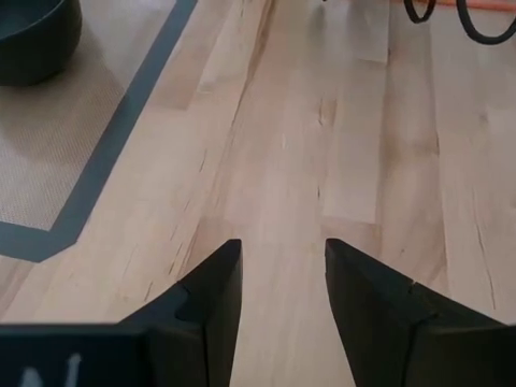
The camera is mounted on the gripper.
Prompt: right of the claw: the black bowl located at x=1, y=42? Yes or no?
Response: no

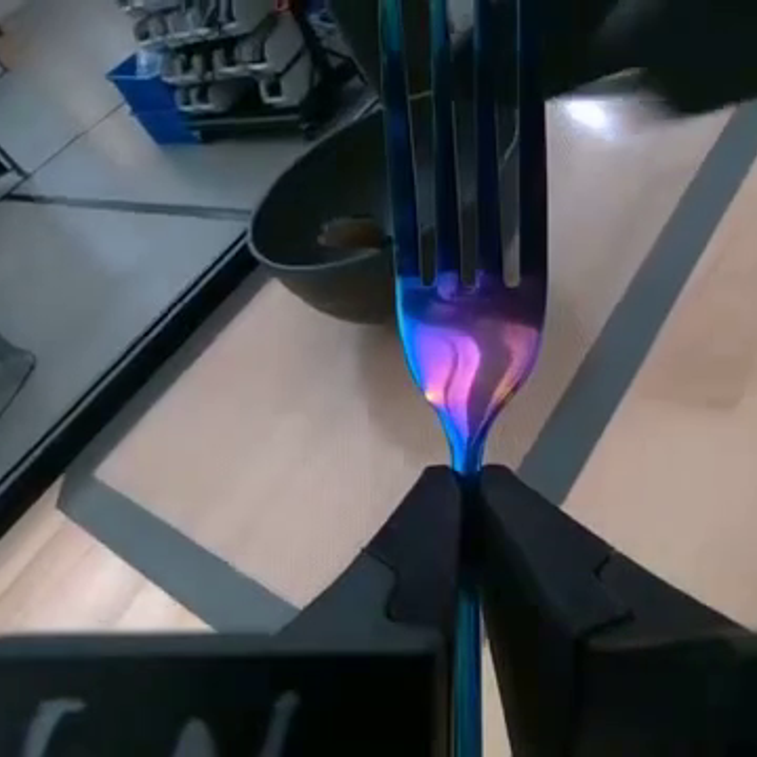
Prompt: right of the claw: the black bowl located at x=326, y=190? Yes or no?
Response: no

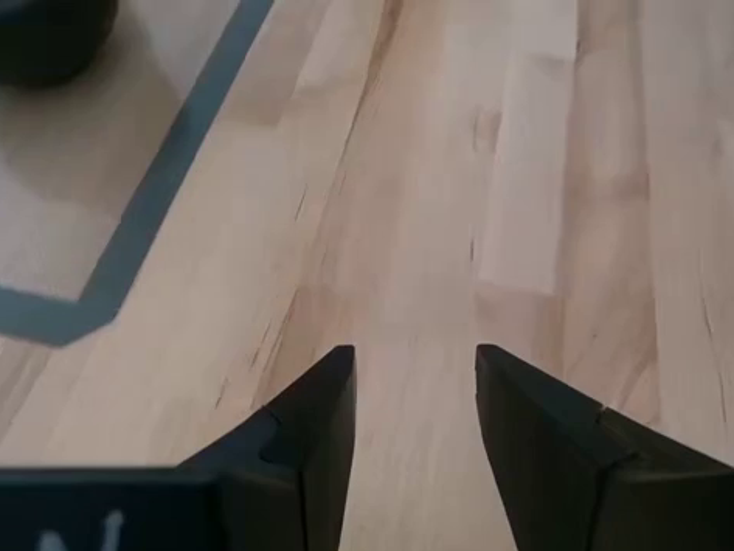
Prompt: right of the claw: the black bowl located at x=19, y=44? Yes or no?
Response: no

